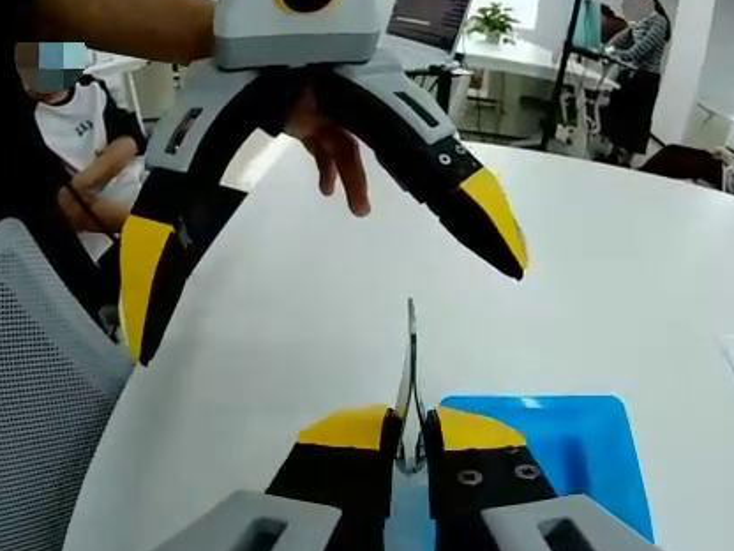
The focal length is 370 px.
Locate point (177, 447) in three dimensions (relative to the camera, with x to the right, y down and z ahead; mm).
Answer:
(-137, 123, 219)

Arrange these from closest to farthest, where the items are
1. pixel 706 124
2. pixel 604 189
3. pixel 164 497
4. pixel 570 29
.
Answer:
pixel 164 497
pixel 604 189
pixel 570 29
pixel 706 124

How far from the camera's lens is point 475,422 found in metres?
0.096

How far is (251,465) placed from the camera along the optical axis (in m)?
0.217

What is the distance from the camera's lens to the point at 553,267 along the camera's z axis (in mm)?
367

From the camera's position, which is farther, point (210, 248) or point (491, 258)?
point (210, 248)

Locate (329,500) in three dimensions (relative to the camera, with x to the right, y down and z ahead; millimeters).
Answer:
(-9, 46, 66)

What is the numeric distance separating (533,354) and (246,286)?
0.867ft

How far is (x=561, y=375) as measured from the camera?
26.7cm

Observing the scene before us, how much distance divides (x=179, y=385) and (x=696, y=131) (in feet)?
14.047

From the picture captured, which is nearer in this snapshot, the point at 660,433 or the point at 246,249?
the point at 660,433

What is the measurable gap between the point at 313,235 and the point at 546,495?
0.368 m

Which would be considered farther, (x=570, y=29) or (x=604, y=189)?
(x=570, y=29)

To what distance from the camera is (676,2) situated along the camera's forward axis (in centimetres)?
222.4

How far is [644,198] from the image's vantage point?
50.3 centimetres

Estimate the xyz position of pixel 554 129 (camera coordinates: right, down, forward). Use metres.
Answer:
(1.189, -0.924, 2.032)

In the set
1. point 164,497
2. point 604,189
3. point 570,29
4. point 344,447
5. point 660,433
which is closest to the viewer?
point 344,447

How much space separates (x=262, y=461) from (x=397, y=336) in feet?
0.484

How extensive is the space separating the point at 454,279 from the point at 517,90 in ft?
8.523

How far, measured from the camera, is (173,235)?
118 mm

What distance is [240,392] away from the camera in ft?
0.849

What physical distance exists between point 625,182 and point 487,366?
518 millimetres

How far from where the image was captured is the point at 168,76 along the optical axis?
2818 mm
